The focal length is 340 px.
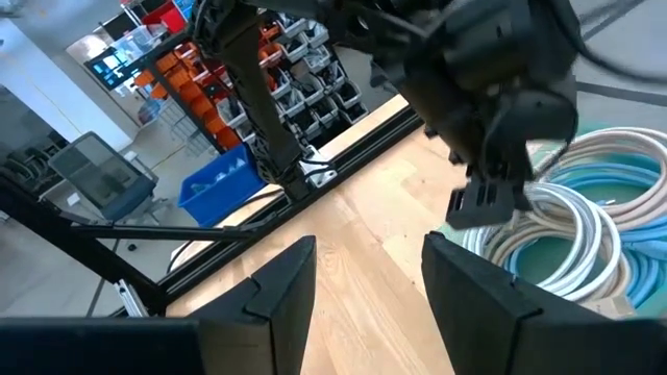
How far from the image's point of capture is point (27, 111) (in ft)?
14.772

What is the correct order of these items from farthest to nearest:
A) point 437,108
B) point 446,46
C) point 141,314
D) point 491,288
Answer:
point 141,314, point 437,108, point 446,46, point 491,288

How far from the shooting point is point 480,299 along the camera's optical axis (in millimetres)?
70

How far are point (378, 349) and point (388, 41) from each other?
1.114ft

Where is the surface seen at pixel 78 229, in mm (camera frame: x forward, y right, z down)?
(560, -429, 67)

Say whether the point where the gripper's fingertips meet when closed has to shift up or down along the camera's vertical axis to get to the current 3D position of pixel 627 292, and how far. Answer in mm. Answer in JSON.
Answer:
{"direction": "down", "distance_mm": 79}

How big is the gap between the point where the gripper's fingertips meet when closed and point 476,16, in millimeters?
191

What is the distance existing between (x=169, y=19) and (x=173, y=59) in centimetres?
31.0

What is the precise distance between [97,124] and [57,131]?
0.523 m

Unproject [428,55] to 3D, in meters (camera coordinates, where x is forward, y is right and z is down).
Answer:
(0.250, 0.070, -0.100)

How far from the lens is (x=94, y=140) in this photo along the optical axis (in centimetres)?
306.2

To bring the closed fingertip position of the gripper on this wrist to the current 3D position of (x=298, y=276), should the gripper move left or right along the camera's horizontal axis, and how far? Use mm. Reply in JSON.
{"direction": "left", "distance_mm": 19}

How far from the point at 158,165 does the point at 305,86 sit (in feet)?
9.087

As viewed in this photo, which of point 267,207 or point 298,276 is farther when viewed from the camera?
point 267,207

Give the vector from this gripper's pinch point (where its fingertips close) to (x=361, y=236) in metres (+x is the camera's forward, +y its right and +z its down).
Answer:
(0.450, 0.033, 0.060)

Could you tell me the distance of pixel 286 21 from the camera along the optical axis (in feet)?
6.566

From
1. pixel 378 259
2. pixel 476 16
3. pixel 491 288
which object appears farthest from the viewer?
pixel 378 259

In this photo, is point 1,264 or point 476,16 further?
point 1,264

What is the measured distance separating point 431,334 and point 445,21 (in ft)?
1.061

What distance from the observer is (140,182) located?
3.116 meters

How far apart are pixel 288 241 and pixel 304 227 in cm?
4.1

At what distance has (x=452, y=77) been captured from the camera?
0.254m

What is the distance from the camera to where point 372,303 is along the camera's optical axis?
1.494ft

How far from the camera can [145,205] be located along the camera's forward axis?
3.088 metres

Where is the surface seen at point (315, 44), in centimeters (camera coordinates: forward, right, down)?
(209.4, -12.2, -90.6)

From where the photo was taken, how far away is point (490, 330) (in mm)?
67

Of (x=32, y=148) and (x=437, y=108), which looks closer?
(x=437, y=108)
